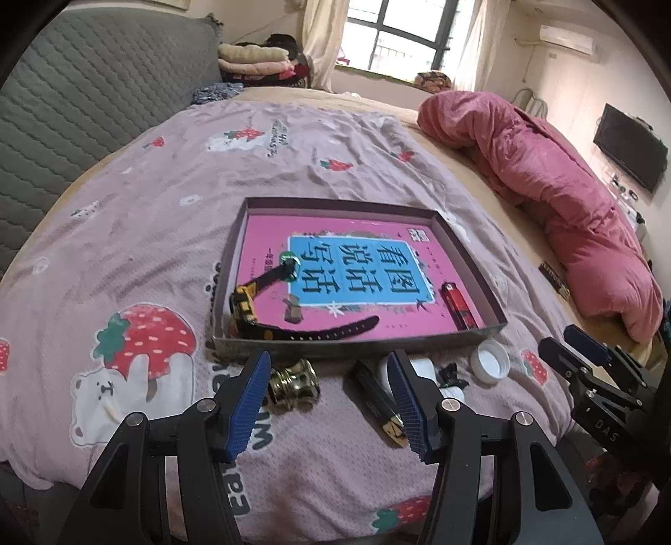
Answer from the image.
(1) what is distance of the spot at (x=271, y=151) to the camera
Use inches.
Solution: 19.1 inches
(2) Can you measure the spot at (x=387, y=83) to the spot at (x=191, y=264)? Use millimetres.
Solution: 2768 millimetres
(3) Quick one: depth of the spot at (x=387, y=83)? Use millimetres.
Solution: 1978 millimetres
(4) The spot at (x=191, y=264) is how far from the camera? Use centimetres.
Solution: 26.2 centimetres
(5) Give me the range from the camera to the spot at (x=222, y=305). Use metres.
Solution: 0.218 metres
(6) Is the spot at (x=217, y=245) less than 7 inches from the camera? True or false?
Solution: false
